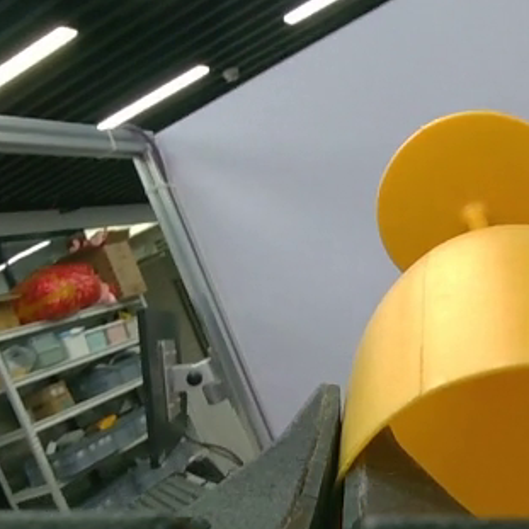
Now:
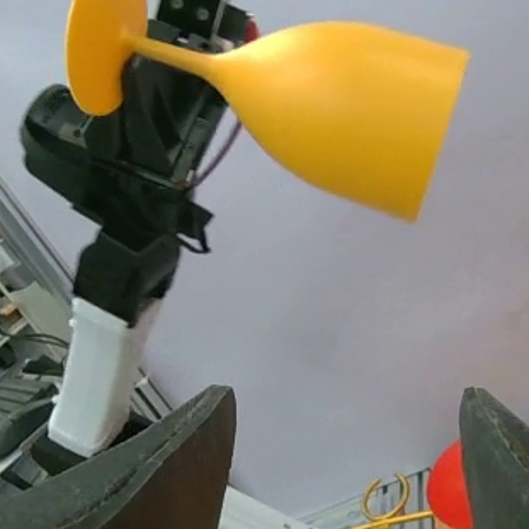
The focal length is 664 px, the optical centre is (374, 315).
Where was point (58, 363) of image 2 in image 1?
[222, 472]
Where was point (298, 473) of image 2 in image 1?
out of view
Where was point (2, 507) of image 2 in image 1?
on the gripper
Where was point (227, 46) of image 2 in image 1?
hidden
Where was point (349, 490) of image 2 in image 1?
out of view
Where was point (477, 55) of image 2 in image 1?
out of view
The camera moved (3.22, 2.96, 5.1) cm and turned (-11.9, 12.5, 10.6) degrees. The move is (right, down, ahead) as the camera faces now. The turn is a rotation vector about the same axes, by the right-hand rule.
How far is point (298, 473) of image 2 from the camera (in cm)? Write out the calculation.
Match in image 1: out of view, so can't triangulate
Depth by eye ≈ 101.2 cm
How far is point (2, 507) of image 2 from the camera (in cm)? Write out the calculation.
Match in image 1: it moves with the camera, so can't triangulate
Depth by eye ≈ 8.0 cm
